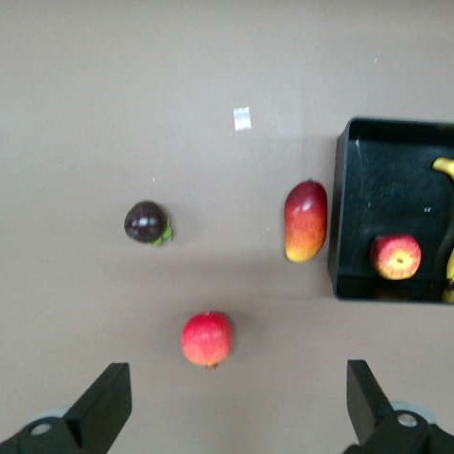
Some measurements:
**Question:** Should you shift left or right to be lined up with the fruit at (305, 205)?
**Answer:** right

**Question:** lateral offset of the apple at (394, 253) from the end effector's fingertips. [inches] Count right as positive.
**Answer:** +7.7

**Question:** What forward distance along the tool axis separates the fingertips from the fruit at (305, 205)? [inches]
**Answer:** 14.0

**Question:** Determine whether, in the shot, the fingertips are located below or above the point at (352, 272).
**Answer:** below

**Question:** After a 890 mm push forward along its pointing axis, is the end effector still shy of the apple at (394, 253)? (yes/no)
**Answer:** no

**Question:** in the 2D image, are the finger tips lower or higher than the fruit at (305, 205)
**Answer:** lower

